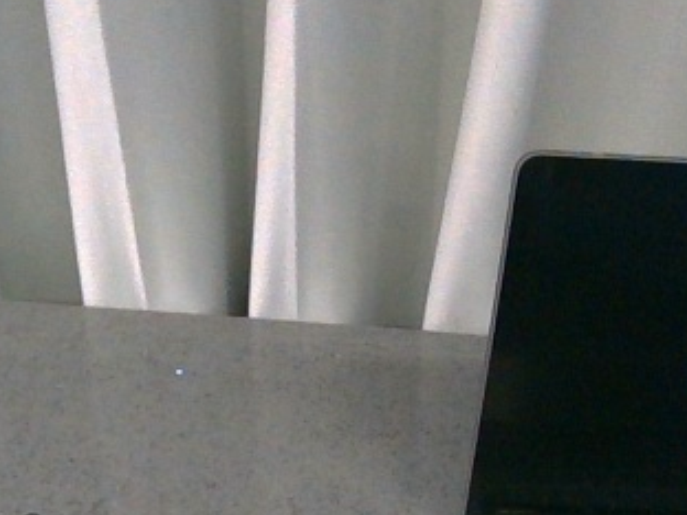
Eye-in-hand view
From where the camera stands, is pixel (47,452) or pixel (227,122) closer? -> Pixel (47,452) is closest.
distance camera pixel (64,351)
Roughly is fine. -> Its depth is about 61 cm.
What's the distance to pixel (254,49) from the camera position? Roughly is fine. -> Approximately 60 cm.
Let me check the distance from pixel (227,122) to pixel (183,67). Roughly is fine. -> It comes to 5 cm.
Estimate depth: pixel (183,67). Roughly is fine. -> I'd say 58 cm.
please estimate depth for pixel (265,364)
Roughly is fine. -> That's 60 cm.
